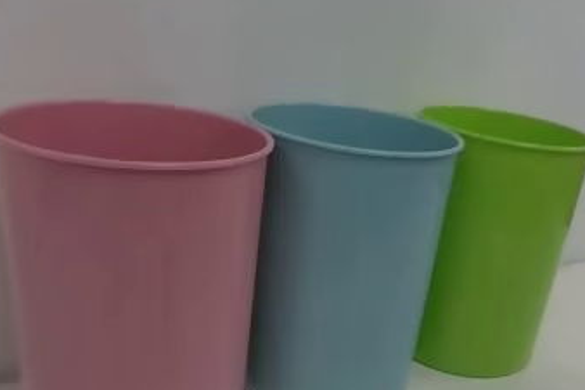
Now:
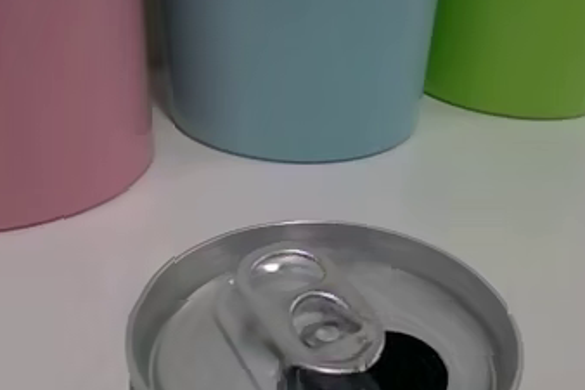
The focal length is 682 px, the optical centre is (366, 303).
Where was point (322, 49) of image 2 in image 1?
[358, 358]
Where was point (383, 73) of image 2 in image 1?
[393, 367]
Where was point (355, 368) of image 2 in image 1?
out of view
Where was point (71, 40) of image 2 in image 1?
[224, 376]
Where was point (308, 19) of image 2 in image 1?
[351, 343]
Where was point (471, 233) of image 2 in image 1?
out of view
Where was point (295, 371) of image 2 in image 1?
out of view
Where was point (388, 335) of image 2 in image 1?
out of view
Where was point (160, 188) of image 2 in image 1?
out of view
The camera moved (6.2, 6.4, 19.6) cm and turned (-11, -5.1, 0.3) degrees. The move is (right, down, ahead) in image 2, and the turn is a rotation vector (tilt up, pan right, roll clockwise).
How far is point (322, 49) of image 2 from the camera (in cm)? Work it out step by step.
Match in image 1: (358, 358)
Lens distortion: small
Without the rotation = (358, 358) rotated by (11, 5.1, -0.3) degrees = (419, 226)
Disparity in y = 226 - 49 = 177 px
Pixels from centre = 226 - 303 = -77 px
Depth = (focal length * move down - pixels from centre * move ahead) / disparity = (682 * 6.4 - (-77) * 19.6) / 177 = (4364.8 - (-1509.2)) / 177 = 5874 / 177 = 33.2 cm
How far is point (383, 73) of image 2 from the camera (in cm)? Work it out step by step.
Match in image 1: (393, 367)
Lens distortion: small
Without the rotation = (393, 367) rotated by (11, 5.1, -0.3) degrees = (454, 235)
Disparity in y = 235 - 73 = 162 px
Pixels from centre = 235 - 303 = -68 px
Depth = (focal length * move down - pixels from centre * move ahead) / disparity = (682 * 6.4 - (-68) * 19.6) / 162 = (4364.8 - (-1332.8)) / 162 = 5697.6 / 162 = 35.2 cm
